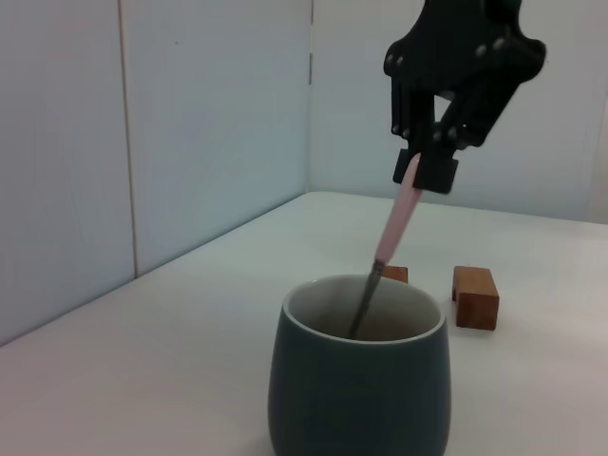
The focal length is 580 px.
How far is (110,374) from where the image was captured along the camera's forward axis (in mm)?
384

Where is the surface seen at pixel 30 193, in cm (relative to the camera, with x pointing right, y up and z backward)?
(-18.9, 2.6, -41.4)

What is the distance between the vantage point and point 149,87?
1.673ft

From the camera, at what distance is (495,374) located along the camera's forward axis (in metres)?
0.39

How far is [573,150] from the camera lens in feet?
2.43

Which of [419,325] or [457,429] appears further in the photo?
[457,429]

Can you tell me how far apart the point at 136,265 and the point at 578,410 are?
14.76 inches

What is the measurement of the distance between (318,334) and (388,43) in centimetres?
61.6

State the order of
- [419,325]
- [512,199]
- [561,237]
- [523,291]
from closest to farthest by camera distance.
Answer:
1. [419,325]
2. [523,291]
3. [561,237]
4. [512,199]

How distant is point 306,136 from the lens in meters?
0.85

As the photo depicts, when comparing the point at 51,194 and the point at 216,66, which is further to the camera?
the point at 216,66

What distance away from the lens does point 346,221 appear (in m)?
0.73

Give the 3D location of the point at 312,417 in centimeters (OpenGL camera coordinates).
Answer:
(0.6, -8.1, -25.2)

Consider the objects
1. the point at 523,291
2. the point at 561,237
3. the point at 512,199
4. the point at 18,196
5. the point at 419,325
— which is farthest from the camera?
the point at 512,199

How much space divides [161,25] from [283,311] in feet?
1.14

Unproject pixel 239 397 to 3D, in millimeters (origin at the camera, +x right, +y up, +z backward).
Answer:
(-36, -104, -360)

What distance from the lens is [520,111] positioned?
0.75 meters

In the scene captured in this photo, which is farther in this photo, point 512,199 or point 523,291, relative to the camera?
point 512,199

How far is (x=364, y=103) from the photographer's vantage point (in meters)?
0.81

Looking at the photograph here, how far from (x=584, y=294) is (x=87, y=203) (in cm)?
43.1

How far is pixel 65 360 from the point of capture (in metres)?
0.40

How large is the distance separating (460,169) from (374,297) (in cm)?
54.2

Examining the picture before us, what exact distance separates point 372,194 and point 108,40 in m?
0.48
